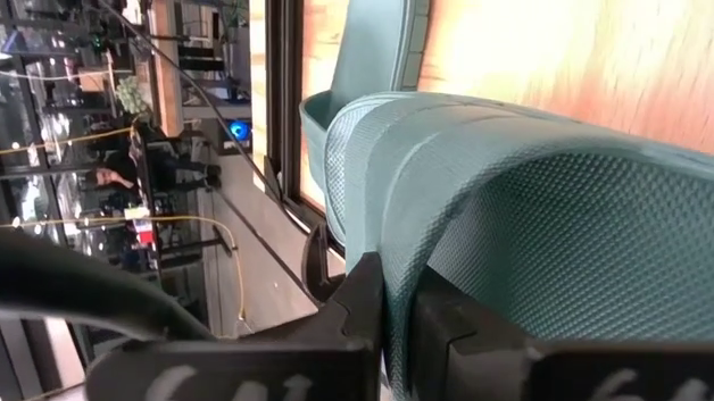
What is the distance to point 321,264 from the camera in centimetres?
44.0

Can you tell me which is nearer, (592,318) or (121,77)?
(592,318)

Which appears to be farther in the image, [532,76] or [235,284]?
[235,284]

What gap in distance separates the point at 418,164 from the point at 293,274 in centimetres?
282.1

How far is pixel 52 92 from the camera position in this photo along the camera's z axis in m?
2.865

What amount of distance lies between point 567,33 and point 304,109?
22.1 centimetres

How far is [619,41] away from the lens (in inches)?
7.26

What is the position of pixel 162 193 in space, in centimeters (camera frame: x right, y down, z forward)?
(-210.1, -7.2, 395.6)

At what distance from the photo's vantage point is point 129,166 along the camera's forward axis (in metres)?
3.750

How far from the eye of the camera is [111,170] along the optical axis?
3.708m

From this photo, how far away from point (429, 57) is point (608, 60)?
0.136 meters

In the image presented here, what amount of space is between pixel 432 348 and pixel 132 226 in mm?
4390

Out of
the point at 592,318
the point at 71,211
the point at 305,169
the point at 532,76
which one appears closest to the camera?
the point at 592,318

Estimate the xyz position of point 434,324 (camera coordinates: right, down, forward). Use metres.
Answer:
(0.014, 0.022, 0.065)

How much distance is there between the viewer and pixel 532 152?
73 mm

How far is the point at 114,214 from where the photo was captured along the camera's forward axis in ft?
12.527

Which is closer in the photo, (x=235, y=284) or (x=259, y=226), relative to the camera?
(x=259, y=226)

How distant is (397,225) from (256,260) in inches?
141.01

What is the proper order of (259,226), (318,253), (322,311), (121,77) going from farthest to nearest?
(259,226) → (121,77) → (318,253) → (322,311)

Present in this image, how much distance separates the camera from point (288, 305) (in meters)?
2.980

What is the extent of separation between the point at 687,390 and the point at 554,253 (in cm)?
8.7

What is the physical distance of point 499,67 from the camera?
24.4cm

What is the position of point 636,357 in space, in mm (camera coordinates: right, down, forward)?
(27, 15, 34)
